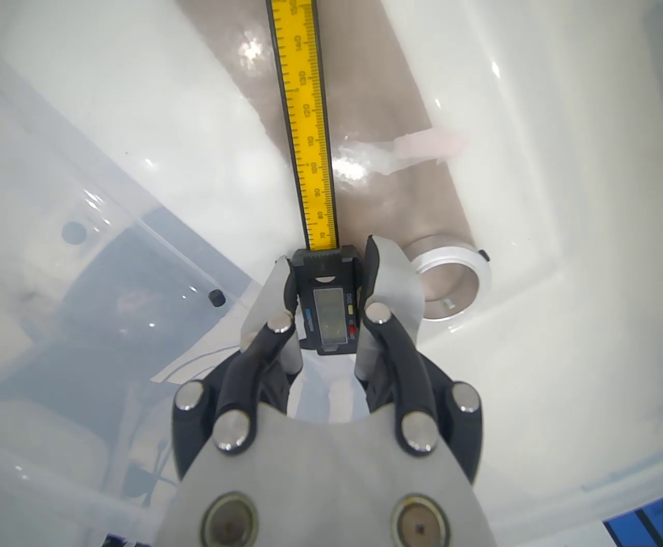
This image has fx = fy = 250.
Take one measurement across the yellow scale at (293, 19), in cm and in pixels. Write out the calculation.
Real size ≈ 1.4 cm
Opposite edges: (286, 126), (326, 120)
Size in pixels = √((326 - 286)² + (126 - 120)²) = 40 px
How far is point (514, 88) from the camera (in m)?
0.09
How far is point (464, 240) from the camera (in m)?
0.13
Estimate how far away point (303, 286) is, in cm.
11.7
